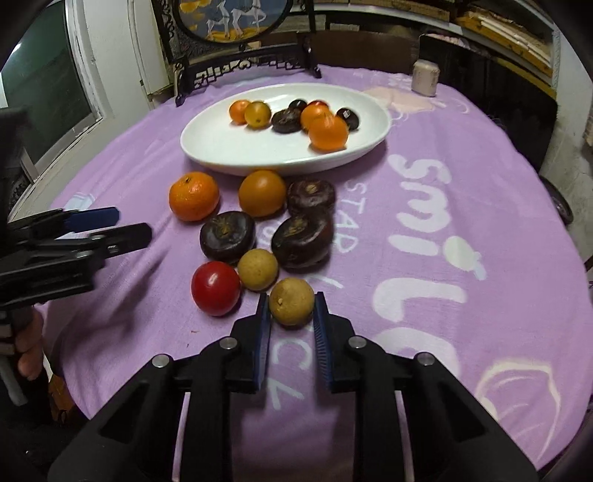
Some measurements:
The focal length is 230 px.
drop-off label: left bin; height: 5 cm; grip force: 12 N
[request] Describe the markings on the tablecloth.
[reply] It has pale lettering and simple drawings printed on it.
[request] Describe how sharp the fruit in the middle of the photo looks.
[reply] Fairly sharp and clear
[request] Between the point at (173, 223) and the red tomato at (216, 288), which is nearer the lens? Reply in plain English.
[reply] Should be the red tomato at (216, 288).
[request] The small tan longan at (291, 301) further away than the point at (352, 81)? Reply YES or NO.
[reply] NO
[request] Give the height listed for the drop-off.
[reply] 5 cm
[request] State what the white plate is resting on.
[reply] The white plate is on a table covered with a cloth.
